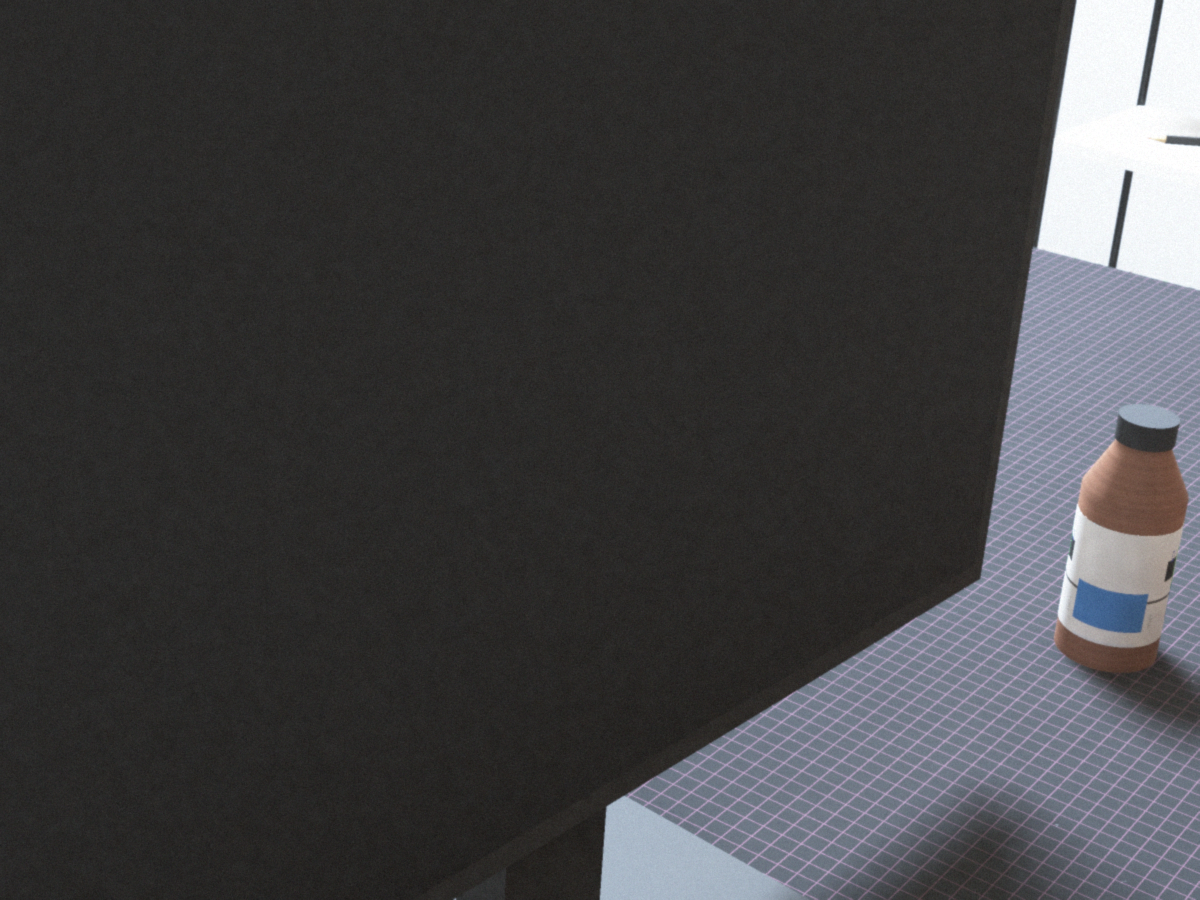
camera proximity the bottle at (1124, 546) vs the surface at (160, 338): The surface at (160, 338).
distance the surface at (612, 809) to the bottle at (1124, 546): 305 mm.
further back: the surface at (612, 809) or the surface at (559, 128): The surface at (612, 809).
